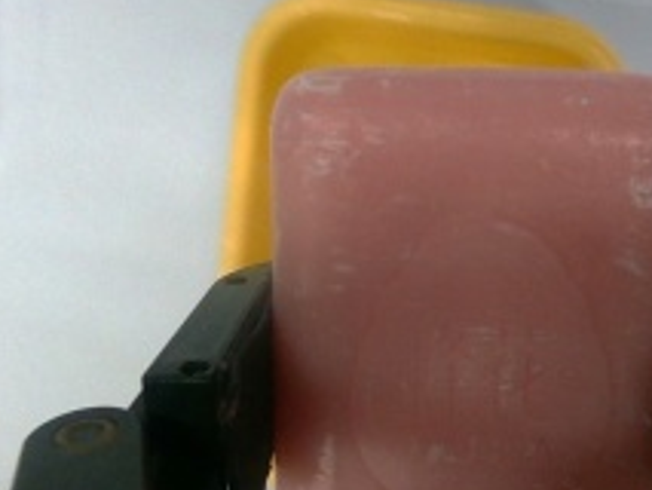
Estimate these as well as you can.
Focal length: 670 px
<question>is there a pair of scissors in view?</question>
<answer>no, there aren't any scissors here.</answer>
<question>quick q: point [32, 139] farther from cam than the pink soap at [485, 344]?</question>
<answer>yes</answer>
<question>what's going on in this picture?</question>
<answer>a black gripper finger is up against a pink, rounded block that looks like a bar of soap, with a yellow container behind it on a pale surface.</answer>
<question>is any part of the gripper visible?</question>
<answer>yes, on the left side</answer>
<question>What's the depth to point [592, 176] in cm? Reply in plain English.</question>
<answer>The range from the camera to point [592, 176] is 6.8cm.</answer>
